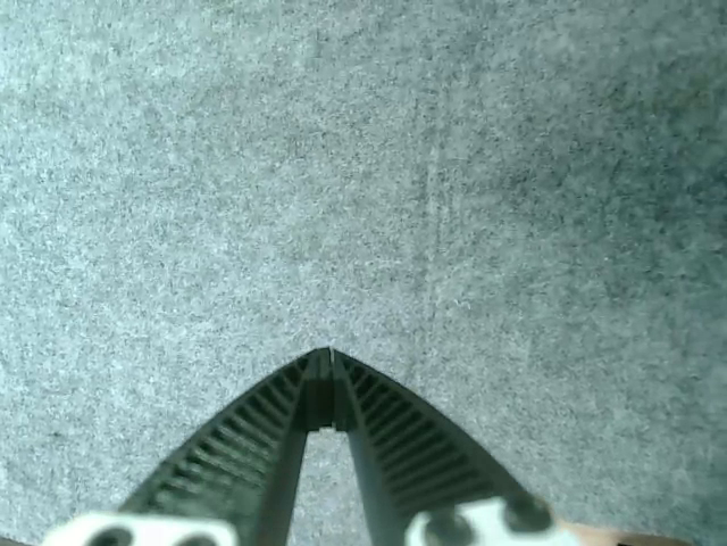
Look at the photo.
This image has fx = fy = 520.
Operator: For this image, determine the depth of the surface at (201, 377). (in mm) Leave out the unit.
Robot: 219
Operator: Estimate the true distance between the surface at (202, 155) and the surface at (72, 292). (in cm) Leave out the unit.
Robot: 8.6
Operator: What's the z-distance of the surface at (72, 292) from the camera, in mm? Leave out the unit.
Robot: 230
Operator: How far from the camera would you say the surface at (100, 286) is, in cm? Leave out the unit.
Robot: 22.7
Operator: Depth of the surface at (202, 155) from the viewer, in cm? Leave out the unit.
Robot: 21.7
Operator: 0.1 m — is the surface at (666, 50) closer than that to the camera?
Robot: No.
